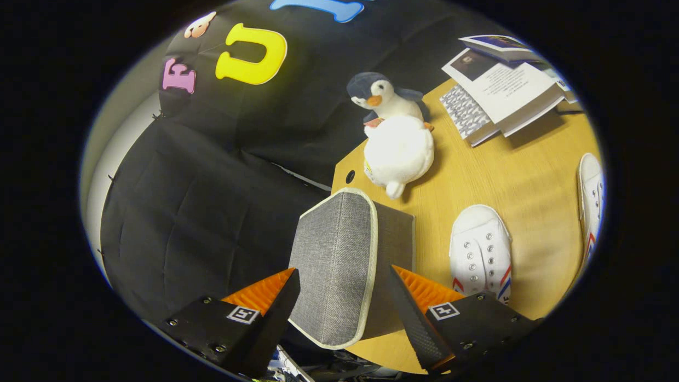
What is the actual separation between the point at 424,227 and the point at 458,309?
0.894ft

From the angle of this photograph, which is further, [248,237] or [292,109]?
[248,237]

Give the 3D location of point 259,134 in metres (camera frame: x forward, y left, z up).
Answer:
(0.849, 0.426, 0.347)

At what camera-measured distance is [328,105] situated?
24.58 inches

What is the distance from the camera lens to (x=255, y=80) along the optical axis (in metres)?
0.52

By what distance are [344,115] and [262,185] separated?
0.66m

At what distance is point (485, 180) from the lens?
0.23 meters

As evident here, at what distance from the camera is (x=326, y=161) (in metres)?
0.97

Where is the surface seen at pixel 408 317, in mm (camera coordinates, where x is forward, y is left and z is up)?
(77, -42, -88)

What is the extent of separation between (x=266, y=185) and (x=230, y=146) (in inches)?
14.99

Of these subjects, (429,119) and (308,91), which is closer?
(429,119)

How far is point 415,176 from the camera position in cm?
32.4

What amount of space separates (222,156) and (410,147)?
1061 mm

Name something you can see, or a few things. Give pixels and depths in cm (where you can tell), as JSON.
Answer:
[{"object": "grey fabric storage box", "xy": [338, 263]}, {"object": "wooden table", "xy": [513, 175]}, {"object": "plush penguin", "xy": [396, 143], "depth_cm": 31.3}, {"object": "white sneaker", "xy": [479, 249]}]

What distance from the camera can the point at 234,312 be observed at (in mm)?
59

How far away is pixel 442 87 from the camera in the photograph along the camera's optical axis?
0.39 metres

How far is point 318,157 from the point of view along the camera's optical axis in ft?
3.12

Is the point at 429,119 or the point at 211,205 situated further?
the point at 211,205
